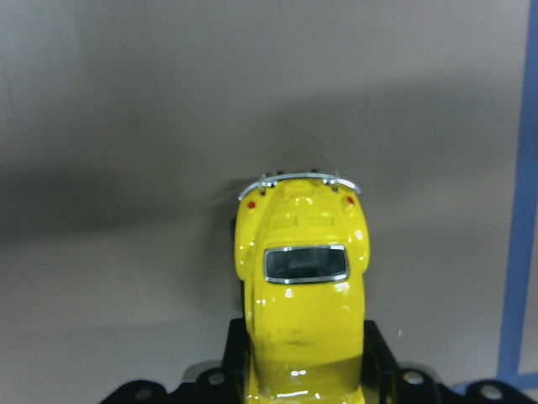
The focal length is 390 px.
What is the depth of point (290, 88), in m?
0.141
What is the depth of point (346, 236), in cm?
12.9
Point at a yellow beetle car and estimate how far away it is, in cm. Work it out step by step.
Pixel: (301, 246)
Opposite edges: (244, 288), (363, 288)
Size in the image = 363 − 244 = 119 px
Actual size ≈ 4.0 cm
Depth = focal length × actual size ÷ size in the image = 390 × 4.0 ÷ 119 = 13.1 cm
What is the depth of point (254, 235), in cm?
13.3
